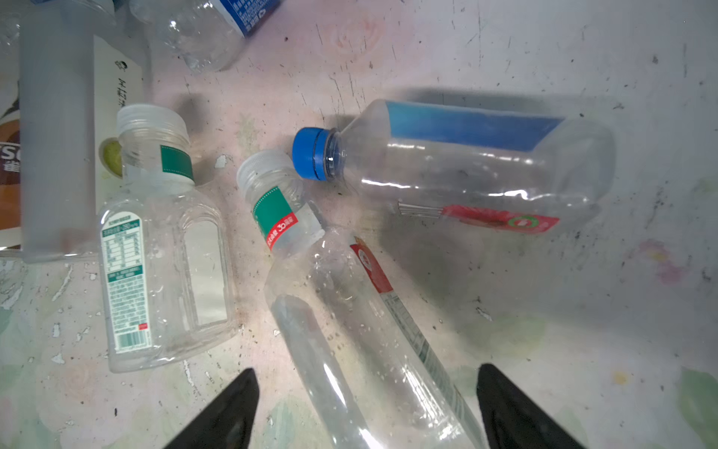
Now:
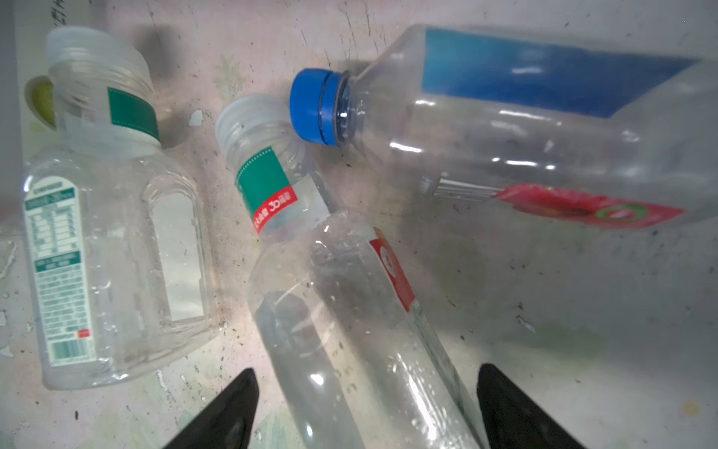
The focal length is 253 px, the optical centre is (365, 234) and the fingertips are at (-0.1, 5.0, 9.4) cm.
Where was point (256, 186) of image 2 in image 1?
[268, 215]
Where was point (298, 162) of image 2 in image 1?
[297, 195]
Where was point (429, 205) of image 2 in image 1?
[403, 222]
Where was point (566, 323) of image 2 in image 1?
[516, 311]
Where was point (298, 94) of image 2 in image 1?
[298, 146]
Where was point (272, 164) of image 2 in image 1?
[279, 198]
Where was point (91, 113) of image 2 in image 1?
[147, 165]
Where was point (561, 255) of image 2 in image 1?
[507, 257]
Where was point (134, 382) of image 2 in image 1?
[167, 379]
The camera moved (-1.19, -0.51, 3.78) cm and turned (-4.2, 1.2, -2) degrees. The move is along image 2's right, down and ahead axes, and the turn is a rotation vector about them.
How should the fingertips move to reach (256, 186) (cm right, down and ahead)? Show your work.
In image 1: (268, 215)
Lens distortion: small
Corrected for the turn = (268, 215) rotated by (4.2, -1.2, 2) degrees = (262, 192)
Disparity in x = 262 - 256 = 6 px, too small to triangulate
Estimated depth ~ 10.9 cm
Right of the camera = (x - centre x) * depth / focal length = (256 - 365) * 10.9 / 253 = -4.7 cm
Down from the camera = (y - centre y) * depth / focal length = (186 - 234) * 10.9 / 253 = -2.1 cm
From the fingertips = (right, down, depth) - fingertips = (-4.7, -2.1, 10.9) - (-0.1, 5.0, 9.4) = (-4.6, -7.1, 1.5) cm
Would closing now pinch that exact spot? no
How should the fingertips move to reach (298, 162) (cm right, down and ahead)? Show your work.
In image 1: (297, 195)
Lens distortion: small, but non-square pixels can throw off triangulation
Estimated depth ~ 11.5 cm
Right of the camera ~ -3.0 cm
Down from the camera ~ -3.1 cm
From the fingertips = (right, down, depth) - fingertips = (-3.0, -3.1, 11.5) - (-0.1, 5.0, 9.4) = (-2.9, -8.1, 2.1) cm
Would closing now pinch that exact spot? no
